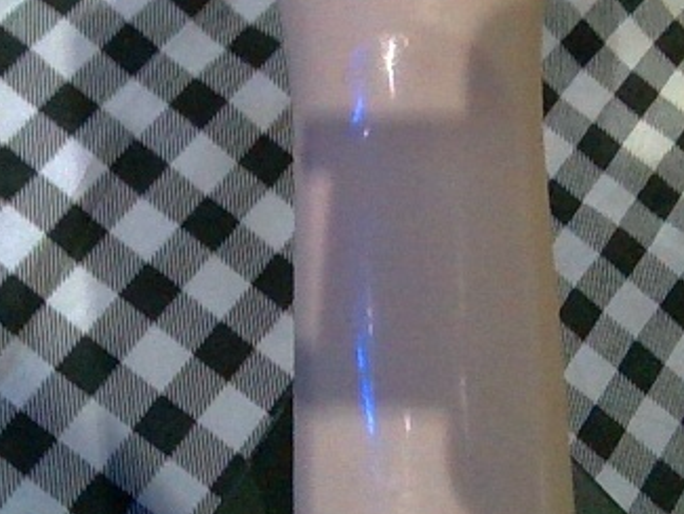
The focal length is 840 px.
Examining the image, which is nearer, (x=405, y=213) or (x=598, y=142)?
(x=405, y=213)

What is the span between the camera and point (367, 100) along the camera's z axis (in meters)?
0.07

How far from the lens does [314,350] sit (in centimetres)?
7.3

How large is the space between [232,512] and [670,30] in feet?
0.66

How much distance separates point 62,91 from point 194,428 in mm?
80

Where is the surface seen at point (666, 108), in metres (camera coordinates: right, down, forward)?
(0.087, -0.040, 0.226)

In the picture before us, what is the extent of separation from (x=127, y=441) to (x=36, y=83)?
81 mm

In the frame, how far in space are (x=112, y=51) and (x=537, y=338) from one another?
0.482 feet

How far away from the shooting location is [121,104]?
188 mm

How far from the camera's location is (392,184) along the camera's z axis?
0.236 feet

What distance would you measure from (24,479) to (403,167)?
0.436 feet

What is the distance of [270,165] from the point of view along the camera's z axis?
0.20 meters

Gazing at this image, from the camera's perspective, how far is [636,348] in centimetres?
21.1

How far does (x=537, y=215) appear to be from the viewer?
0.07 metres

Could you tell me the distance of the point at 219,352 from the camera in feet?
0.61

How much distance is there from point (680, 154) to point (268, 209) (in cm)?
11.3

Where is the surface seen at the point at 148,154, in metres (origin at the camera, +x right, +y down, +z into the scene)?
(-0.044, -0.023, 0.188)

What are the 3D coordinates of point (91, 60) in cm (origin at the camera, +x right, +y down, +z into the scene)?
(-5.7, -4.5, 18.8)

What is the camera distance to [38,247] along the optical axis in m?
0.18

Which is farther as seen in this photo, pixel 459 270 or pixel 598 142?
pixel 598 142

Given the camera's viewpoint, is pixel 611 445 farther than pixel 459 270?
Yes
